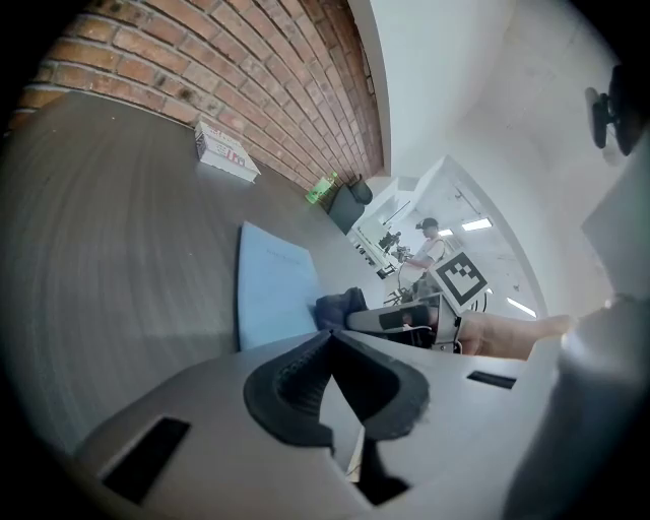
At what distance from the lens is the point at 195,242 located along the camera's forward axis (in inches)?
5.87

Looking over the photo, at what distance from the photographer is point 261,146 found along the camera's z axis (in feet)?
1.77

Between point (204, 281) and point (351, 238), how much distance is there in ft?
5.63

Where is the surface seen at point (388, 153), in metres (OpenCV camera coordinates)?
(0.484, -0.815, 1.047)

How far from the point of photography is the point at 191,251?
0.14 metres

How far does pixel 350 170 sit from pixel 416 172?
72.5 centimetres

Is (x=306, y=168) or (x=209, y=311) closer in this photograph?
(x=209, y=311)

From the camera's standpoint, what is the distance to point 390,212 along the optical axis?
245.4cm

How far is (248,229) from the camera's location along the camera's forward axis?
0.759ft

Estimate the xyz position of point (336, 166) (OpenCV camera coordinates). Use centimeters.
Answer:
(6.3, -62.8, 98.1)

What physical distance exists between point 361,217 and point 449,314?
1631 mm

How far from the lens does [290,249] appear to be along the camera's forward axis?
29.4 centimetres

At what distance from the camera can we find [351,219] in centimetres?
144.9

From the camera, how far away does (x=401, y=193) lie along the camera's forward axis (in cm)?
201.3

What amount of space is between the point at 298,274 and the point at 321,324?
0.309 feet

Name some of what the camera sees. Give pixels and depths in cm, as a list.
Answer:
- cloth [338,306]: 20.2 cm
- notebook [271,288]: 19.0 cm

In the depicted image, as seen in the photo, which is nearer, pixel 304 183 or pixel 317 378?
pixel 317 378
